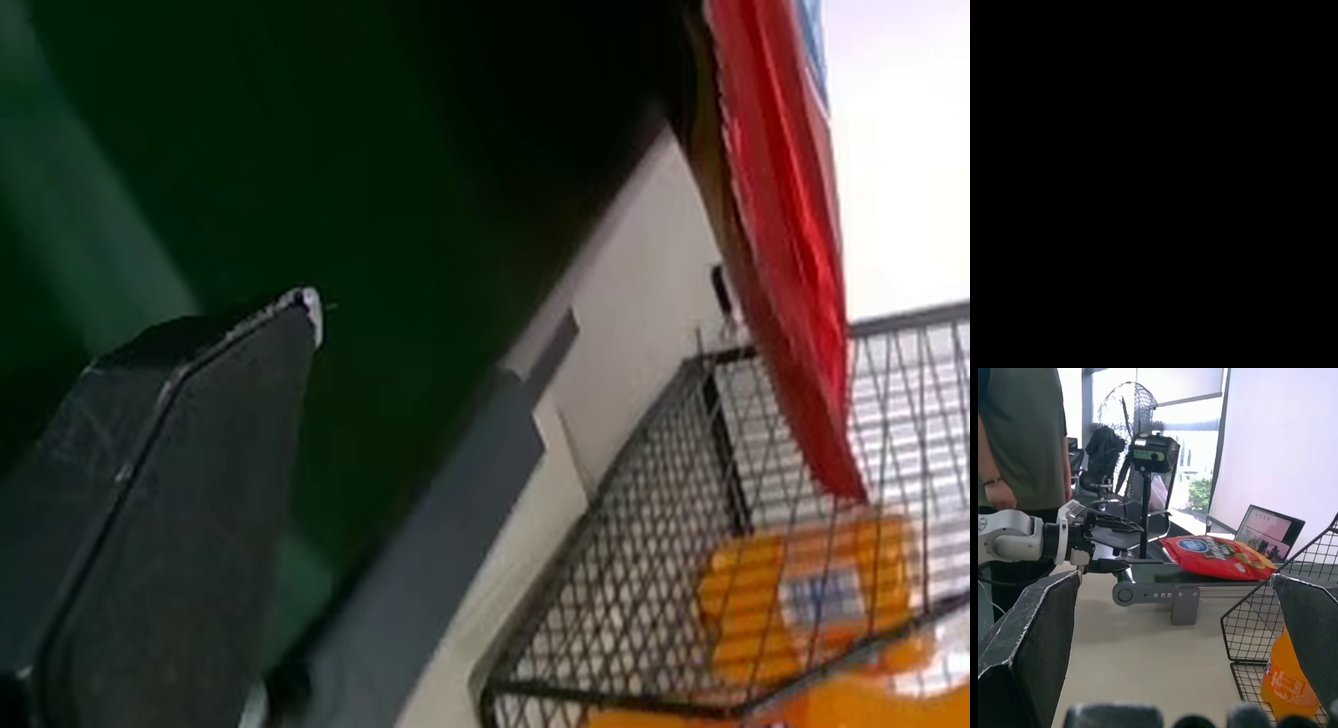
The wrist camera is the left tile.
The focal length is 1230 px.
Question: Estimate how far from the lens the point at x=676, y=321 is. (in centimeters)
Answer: 51.8 cm.

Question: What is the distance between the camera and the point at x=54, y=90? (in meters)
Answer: 0.098 m.

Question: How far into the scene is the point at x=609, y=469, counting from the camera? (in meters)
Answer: 0.420 m.

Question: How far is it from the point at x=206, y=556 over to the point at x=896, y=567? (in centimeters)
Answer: 35.1 cm.

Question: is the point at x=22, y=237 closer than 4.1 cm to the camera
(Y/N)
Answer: N.

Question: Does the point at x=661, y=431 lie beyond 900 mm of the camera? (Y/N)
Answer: N.

